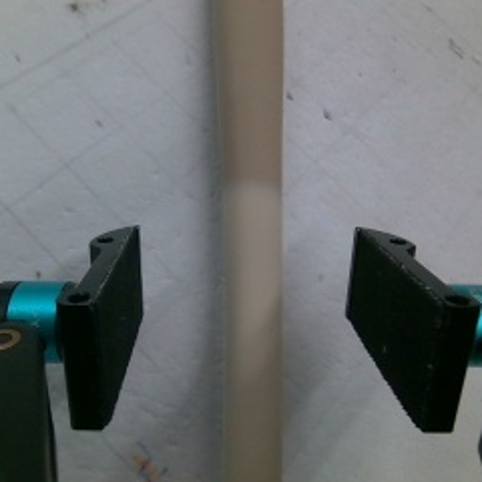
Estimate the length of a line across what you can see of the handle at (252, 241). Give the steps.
Real size ≈ 1.6 cm
Opposite edges: (223, 241), (282, 241)
Size in the image = 282 - 223 = 59 px
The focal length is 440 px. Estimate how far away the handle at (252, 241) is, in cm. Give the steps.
Distance = focal length × real size / size in the image = 440 × 1.6 / 59 = 11.9 cm
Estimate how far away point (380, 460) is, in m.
0.11
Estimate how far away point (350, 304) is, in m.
0.12
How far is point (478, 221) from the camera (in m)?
0.15
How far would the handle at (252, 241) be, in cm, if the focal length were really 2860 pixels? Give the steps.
Distance = focal length × real size / size in the image = 2860 × 1.6 / 59 = 77.6 cm
